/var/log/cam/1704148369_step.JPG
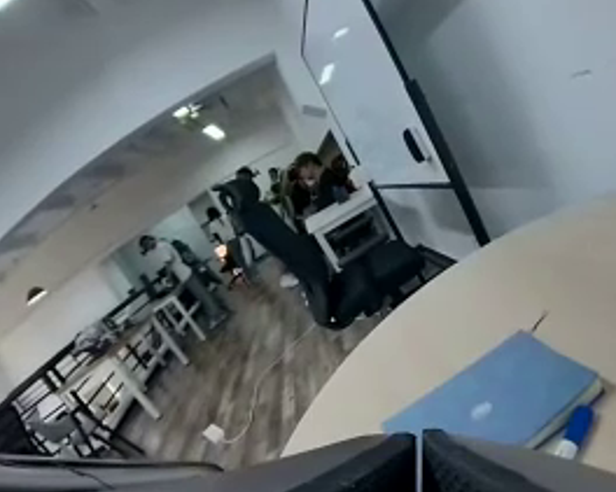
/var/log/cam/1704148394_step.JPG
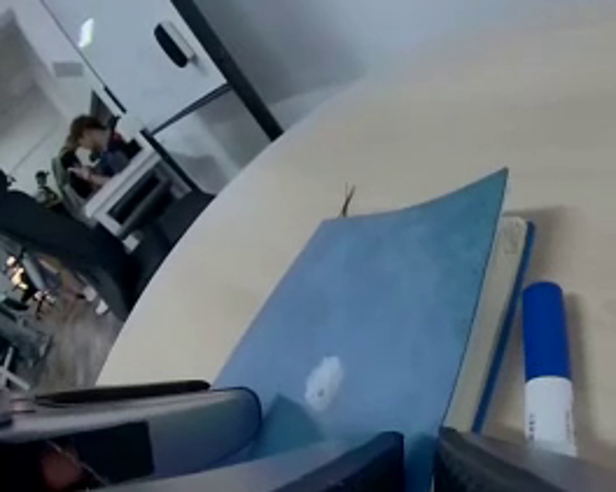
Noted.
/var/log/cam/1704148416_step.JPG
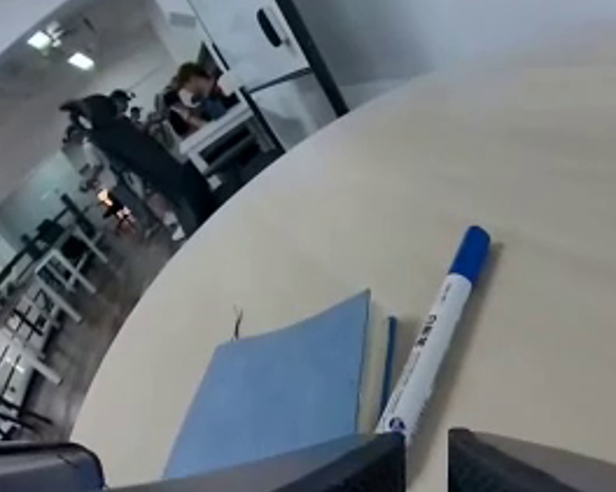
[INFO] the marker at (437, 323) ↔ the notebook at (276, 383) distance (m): 0.10
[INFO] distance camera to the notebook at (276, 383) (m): 0.21
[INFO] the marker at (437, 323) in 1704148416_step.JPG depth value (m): 0.16
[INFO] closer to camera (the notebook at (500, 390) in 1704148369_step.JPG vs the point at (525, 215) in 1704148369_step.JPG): notebook at (500, 390) in 1704148369_step.JPG
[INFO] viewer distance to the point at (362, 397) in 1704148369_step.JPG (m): 0.49
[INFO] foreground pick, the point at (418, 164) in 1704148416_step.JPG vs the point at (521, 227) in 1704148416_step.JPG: point at (521, 227) in 1704148416_step.JPG
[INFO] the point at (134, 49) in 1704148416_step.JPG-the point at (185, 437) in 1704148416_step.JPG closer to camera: point at (185, 437) in 1704148416_step.JPG
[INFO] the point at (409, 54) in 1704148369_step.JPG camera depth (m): 1.48
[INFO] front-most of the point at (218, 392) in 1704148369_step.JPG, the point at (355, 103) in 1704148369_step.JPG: point at (355, 103) in 1704148369_step.JPG
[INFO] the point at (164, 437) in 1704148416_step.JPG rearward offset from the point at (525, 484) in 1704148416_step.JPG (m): 0.19
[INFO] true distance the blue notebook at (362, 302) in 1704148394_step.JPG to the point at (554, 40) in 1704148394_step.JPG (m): 0.36
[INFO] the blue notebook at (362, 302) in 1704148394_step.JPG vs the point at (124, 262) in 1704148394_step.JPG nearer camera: blue notebook at (362, 302) in 1704148394_step.JPG
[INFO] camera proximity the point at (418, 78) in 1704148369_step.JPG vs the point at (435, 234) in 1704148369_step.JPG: point at (418, 78) in 1704148369_step.JPG
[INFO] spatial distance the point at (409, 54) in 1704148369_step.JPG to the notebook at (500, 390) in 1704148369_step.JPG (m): 1.59
